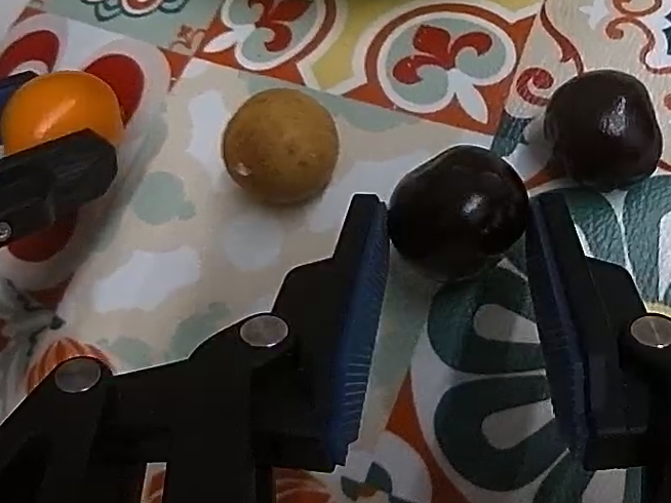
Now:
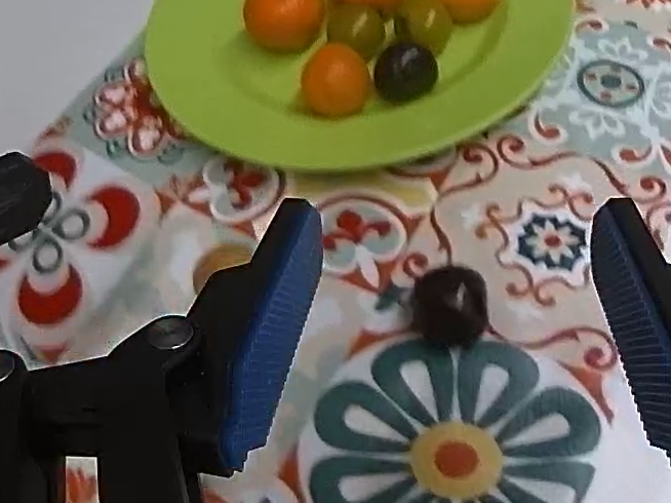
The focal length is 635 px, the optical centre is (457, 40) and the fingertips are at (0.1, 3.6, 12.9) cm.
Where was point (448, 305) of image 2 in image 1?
[604, 128]
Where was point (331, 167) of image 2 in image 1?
out of view
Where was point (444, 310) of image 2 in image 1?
[598, 137]
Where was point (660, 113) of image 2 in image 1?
out of view
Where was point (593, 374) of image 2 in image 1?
out of view
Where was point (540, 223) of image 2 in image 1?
out of view
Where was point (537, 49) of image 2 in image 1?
out of view
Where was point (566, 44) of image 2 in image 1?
out of view
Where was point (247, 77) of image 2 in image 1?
out of view
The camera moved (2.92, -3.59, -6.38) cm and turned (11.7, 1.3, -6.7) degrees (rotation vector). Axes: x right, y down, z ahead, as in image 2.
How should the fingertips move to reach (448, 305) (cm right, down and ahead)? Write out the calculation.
Same point in image 1: (604, 128)
Lens distortion: large, but it has little effect on this depth
Without the rotation = (604, 128) rotated by (-11.7, -1.3, 6.7) degrees = (577, 282)
Parallax in x = 577 - 448 = 129 px
Pixels from centre = 577 - 457 = 120 px
Depth = (focal length * move right - pixels from centre * move ahead) / parallax = (635 * 2.92 - 120 * (-6.38)) / 129 = (1854.2 - (-765.6)) / 129 = 2619.8 / 129 = 20.3 cm
Right of the camera: about -0.3 cm
Down from the camera: about 9.0 cm
From the fingertips = (right, down, depth) - fingertips = (-0.3, 9.0, 20.3) - (0.1, 3.6, 12.9) = (-0.4, 5.4, 7.4) cm
Between the fingers? no
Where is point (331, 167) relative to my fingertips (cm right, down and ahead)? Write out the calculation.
Same point in image 1: out of view, so can't triangulate
Estimated depth: about 23.7 cm
Right of the camera: about -4.8 cm
Down from the camera: about 4.9 cm
From the fingertips = (right, down, depth) - fingertips = (-4.8, 4.9, 23.7) - (0.1, 3.6, 12.9) = (-4.9, 1.3, 10.8) cm
Between the fingers? no
